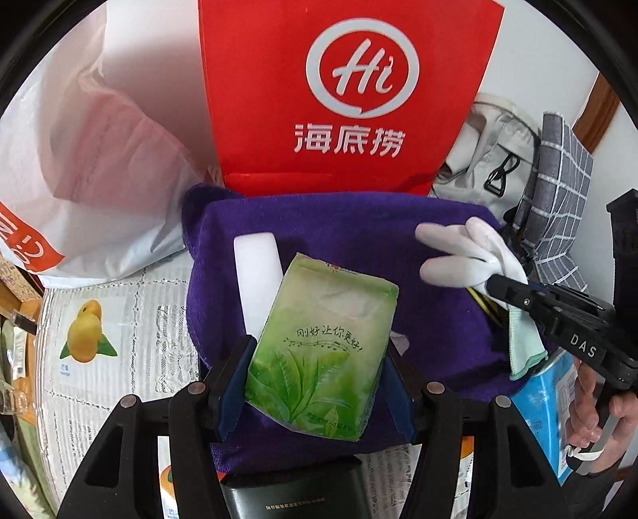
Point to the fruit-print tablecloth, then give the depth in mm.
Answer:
(120, 304), 178 mm

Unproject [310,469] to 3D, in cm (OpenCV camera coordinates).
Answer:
(-0.2, 10.7, 10.6)

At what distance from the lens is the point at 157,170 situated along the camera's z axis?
0.148 m

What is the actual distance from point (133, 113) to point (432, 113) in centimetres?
23.8

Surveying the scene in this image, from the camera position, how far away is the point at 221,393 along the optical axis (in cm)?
7.3

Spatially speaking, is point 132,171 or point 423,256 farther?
point 423,256

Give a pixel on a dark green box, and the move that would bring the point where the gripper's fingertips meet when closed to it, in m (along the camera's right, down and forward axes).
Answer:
(295, 487), offset (-0.009, 0.071, -0.041)

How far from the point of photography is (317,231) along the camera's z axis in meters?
0.229

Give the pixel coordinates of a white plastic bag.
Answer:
(92,160)

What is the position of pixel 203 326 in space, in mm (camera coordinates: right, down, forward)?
(-75, 33, 152)

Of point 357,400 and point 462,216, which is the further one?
point 462,216

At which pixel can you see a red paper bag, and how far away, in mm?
(347, 92), 141 mm

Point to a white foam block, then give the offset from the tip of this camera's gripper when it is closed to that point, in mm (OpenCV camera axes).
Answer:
[257,280], offset (-35, -33, 20)

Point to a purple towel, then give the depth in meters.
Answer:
[419, 288], 0.220 meters

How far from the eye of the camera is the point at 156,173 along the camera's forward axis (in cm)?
14.9

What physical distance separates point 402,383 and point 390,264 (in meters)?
0.163

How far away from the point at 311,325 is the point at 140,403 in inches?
3.01

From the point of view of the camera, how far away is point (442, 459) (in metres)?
0.044

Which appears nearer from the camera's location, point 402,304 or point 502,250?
point 502,250

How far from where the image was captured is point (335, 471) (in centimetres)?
9.8

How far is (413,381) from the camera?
0.257 ft

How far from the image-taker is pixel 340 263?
0.222 metres

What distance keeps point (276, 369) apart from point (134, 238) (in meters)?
0.160
